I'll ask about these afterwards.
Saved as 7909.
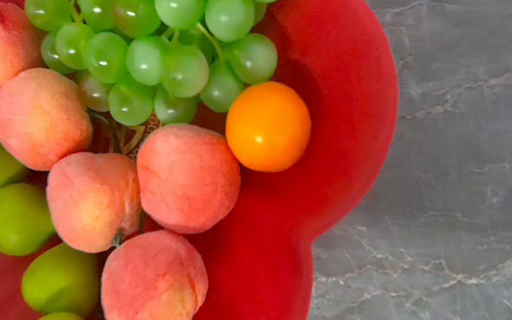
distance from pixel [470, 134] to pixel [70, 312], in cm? 18.1
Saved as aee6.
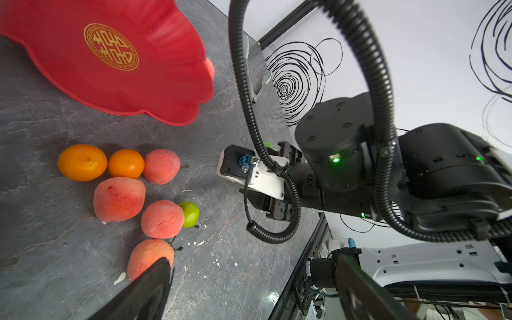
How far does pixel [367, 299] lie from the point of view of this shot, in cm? 6.9
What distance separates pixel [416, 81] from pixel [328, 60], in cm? 28.2
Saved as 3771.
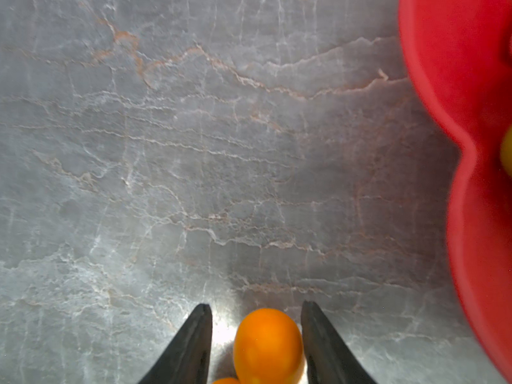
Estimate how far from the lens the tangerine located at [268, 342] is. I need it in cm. 8.9
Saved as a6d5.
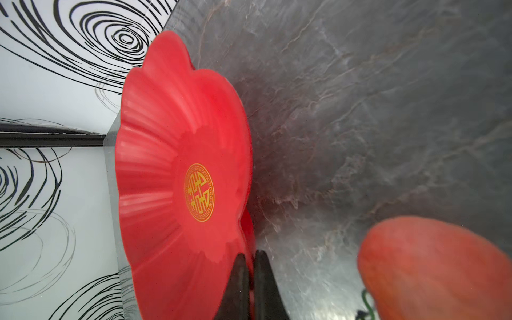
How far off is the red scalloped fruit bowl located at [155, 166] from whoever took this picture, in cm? 23.2
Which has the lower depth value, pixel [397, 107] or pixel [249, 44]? pixel [397, 107]
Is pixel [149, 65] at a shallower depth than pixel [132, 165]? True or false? true
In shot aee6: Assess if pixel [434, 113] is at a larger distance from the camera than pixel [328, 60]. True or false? false
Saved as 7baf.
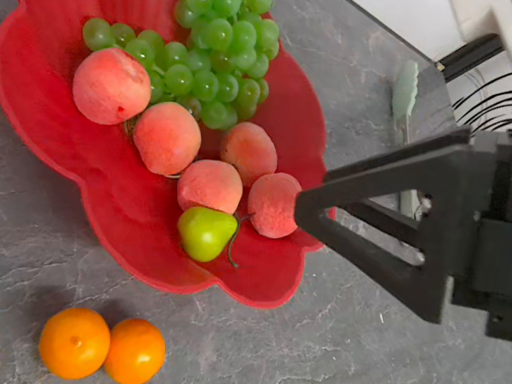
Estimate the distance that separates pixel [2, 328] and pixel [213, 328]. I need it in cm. 13.1
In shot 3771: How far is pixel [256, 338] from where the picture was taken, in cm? 9.1
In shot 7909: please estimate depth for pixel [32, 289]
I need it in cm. 16.4
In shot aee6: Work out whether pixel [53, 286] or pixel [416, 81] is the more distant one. pixel [416, 81]
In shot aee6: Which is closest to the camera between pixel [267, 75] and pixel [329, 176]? pixel [329, 176]
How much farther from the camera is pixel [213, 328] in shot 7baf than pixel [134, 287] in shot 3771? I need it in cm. 20.0
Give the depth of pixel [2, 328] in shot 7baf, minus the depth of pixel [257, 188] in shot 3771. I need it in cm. 12.0
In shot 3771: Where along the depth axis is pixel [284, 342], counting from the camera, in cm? 9.0
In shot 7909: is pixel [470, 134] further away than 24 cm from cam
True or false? false
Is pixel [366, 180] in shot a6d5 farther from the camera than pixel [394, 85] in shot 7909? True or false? false
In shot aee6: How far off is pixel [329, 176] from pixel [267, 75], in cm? 57.9
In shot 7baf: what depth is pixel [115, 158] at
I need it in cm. 31.8
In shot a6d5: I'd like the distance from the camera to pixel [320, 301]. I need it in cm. 11.4
